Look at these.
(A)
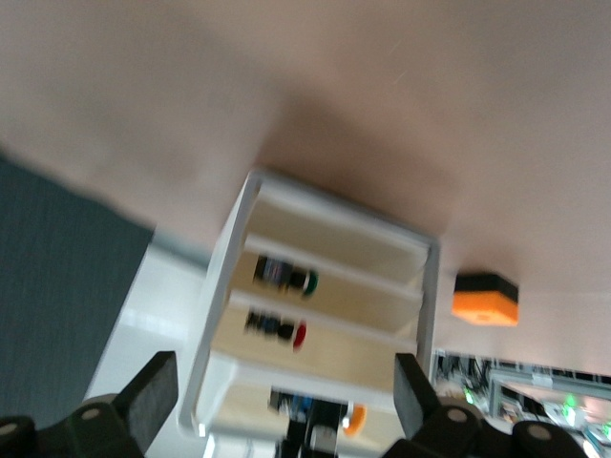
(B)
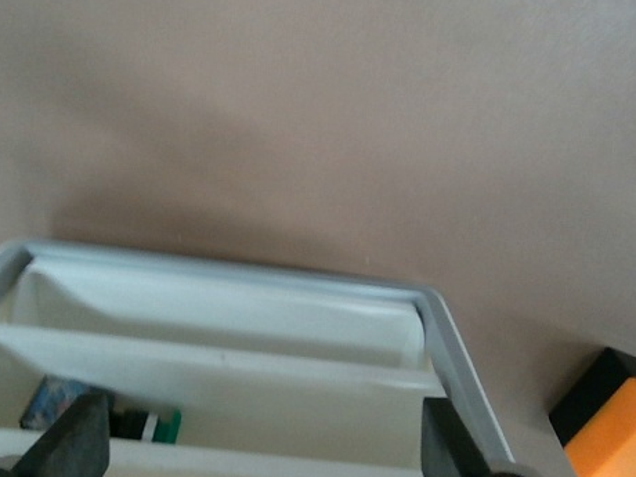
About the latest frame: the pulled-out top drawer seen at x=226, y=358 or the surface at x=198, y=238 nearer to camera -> the pulled-out top drawer seen at x=226, y=358
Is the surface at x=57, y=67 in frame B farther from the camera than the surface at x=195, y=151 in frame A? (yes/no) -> no
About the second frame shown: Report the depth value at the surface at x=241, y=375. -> approx. 283 mm
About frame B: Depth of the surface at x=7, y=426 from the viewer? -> approx. 286 mm
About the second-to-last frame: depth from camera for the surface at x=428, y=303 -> approx. 489 mm
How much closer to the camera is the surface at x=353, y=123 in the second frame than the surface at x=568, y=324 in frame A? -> 420 mm
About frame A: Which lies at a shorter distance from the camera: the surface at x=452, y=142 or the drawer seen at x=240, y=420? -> the surface at x=452, y=142
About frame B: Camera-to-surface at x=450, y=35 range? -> approx. 290 mm
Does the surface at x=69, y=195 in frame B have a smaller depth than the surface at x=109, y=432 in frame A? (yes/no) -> no
